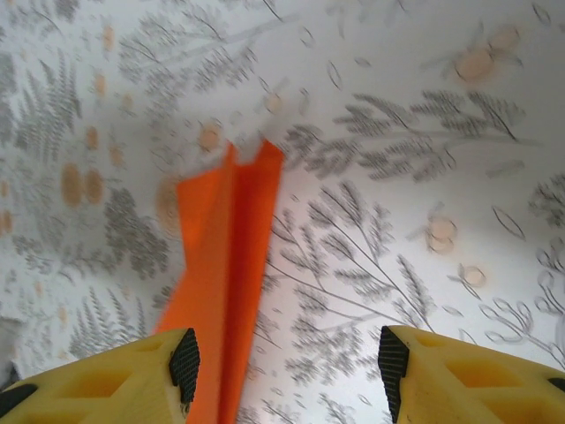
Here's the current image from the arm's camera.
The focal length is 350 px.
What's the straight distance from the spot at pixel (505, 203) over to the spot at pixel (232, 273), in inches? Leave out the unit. 5.0
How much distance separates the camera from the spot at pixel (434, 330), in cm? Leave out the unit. 13.6
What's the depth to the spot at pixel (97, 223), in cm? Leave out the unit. 28.4
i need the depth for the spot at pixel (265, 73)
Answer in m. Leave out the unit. 0.175
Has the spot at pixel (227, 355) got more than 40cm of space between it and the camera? no
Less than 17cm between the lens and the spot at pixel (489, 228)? yes
